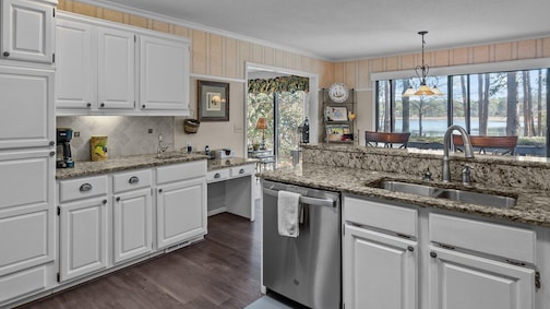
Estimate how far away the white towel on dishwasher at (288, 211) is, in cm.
216.6
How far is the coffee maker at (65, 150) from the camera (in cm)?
270.1
